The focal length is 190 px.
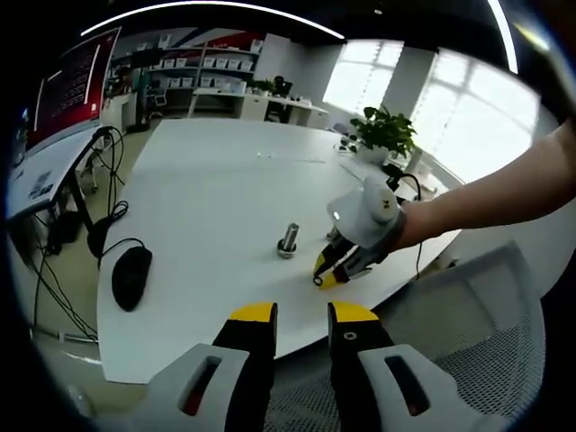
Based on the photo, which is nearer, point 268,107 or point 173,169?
point 173,169

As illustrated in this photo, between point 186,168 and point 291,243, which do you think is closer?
point 291,243

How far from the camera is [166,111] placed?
3.539m

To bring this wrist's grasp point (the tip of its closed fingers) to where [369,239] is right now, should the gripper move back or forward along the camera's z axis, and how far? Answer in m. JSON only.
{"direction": "forward", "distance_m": 0.079}

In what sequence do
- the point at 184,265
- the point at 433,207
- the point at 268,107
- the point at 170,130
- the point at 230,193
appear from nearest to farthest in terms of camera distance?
the point at 433,207, the point at 184,265, the point at 230,193, the point at 170,130, the point at 268,107

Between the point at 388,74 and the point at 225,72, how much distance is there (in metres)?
4.097

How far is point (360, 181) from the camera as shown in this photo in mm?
760

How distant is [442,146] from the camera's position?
2068 mm

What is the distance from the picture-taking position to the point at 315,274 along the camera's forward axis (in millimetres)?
325

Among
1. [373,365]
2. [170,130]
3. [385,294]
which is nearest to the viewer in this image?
[373,365]

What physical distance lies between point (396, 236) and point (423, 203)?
0.064 meters

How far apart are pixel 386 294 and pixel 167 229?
456mm

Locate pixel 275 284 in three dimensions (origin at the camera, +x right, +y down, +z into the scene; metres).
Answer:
(-0.040, 0.107, 0.297)

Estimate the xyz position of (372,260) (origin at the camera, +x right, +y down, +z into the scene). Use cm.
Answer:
(9.7, 5.5, 24.0)

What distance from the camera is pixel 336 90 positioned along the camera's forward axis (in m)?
3.620

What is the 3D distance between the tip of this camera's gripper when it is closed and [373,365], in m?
0.080

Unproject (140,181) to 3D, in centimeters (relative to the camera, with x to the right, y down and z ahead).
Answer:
(-43.0, -10.3, 37.2)

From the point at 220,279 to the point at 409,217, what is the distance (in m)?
0.289

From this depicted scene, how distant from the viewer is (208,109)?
3.881 meters

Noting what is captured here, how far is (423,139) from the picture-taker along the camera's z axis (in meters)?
2.290

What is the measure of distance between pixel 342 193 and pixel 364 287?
35.5cm

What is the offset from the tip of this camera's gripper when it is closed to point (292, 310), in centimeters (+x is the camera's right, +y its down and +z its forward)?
(-1.0, 8.9, 14.6)

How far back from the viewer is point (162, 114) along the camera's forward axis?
3298 mm

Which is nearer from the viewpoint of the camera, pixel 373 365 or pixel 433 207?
pixel 373 365

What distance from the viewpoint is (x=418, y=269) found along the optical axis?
0.430 m

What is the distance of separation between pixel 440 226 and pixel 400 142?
0.954 meters

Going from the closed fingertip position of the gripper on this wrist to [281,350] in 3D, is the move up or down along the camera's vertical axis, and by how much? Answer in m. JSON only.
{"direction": "down", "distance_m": 0.130}
